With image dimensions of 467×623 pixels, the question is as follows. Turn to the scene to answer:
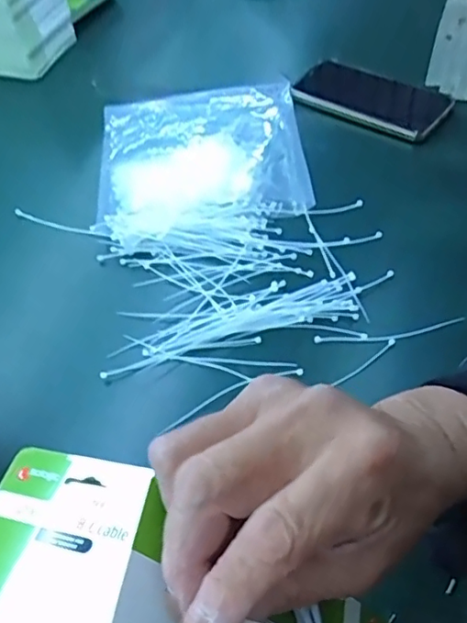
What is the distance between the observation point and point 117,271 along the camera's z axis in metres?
0.525

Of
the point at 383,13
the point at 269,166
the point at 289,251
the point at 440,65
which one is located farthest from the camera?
the point at 383,13

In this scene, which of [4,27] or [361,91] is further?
[4,27]

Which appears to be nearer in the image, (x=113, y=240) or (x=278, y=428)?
(x=278, y=428)

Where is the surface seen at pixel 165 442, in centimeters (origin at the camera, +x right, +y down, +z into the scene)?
(-2.3, 4.6, 19.3)

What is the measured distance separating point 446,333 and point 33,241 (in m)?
0.374

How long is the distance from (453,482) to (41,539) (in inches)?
9.02

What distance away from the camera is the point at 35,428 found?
17.10 inches

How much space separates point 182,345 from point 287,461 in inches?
10.95

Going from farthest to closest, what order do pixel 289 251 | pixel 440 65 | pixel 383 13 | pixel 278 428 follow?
pixel 383 13
pixel 440 65
pixel 289 251
pixel 278 428

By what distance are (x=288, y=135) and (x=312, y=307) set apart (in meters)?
0.223

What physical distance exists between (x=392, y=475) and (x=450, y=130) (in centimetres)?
51.0

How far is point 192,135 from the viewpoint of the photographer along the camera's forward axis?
0.630 meters

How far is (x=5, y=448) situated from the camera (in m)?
0.427

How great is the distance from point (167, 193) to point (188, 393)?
0.207m

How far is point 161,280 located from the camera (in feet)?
1.670

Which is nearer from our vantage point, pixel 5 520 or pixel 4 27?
pixel 5 520

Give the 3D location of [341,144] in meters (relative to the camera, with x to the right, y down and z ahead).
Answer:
(0.112, -0.156, 0.614)

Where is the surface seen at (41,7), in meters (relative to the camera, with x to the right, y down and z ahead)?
(-0.200, -0.312, 0.759)

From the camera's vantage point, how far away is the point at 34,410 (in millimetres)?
445

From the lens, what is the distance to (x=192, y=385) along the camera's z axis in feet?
1.433

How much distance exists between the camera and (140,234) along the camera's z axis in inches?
20.86

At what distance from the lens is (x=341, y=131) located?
24.81 inches
